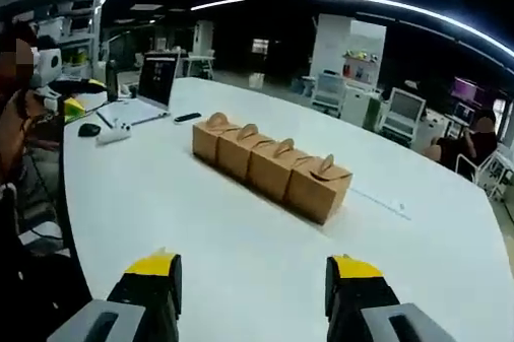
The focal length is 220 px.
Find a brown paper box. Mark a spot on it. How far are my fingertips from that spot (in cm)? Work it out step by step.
Where the fingertips would meet: at (271, 245), depth ≈ 12.8 cm
Brown paper box: at (236, 145), depth ≈ 46.5 cm
Ahead = object depth - fingertip depth = 46.5 - 12.8 = 33.7 cm
Right of the fingertips ≈ -4.9 cm
Down from the fingertips ≈ -8.1 cm
Straight-line distance = √(ahead² + right² + down²) = √(33.7² + (-4.9)² + (-8.1)²) = 35.0 cm
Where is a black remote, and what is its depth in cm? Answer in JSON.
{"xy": [193, 115], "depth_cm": 82.0}
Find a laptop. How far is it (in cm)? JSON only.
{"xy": [150, 106], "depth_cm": 89.6}
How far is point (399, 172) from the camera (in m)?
0.620
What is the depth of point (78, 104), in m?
0.273
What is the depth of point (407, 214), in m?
0.423
